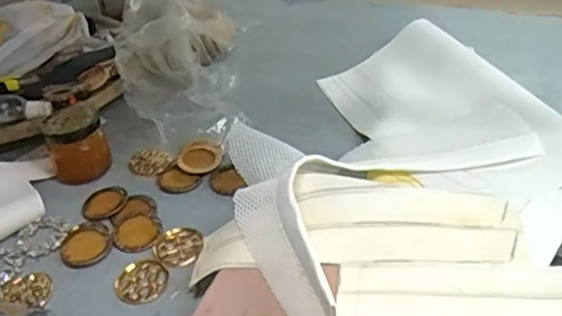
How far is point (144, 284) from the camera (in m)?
0.52
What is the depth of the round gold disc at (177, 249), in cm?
55.0
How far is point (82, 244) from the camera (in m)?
0.56
